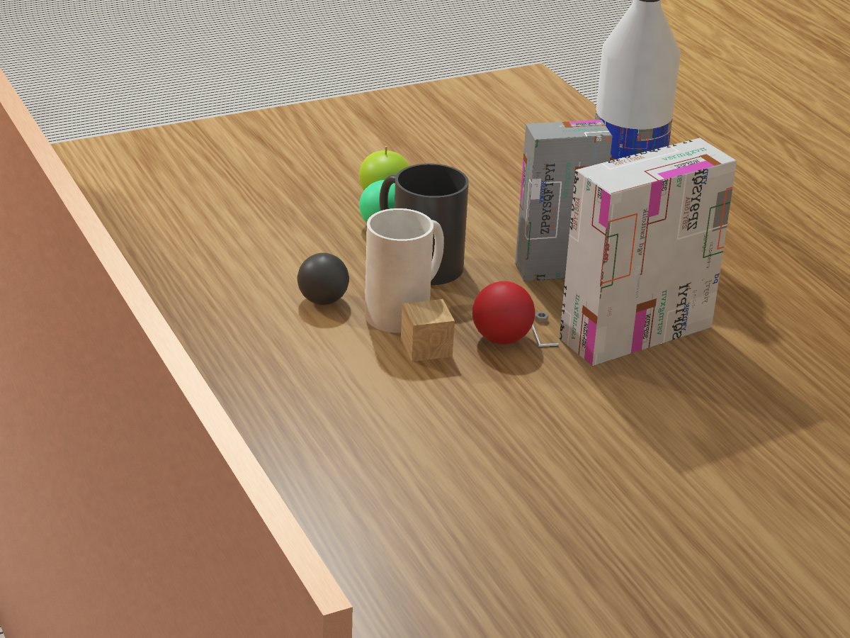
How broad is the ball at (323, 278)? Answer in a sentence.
The physical width of the ball at (323, 278) comes out to 0.06 m.
